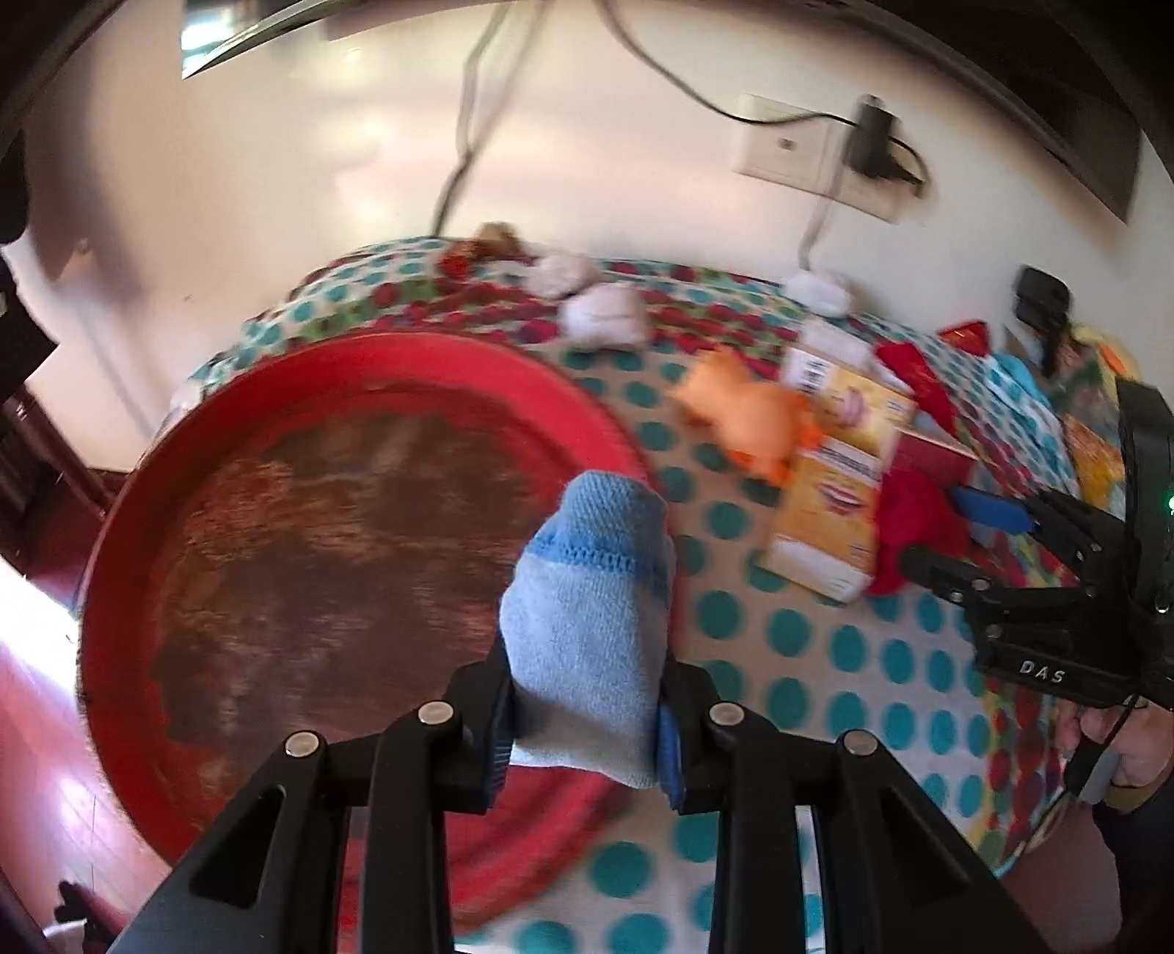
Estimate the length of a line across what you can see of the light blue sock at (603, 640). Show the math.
Physical span ≈ 3.3 cm
Edge pixels: (504, 644), (668, 638)
Span in the image = √((668 - 504)² + (644 - 638)²) = 164 px
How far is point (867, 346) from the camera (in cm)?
25.0
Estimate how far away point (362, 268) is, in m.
0.347
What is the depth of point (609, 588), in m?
0.082
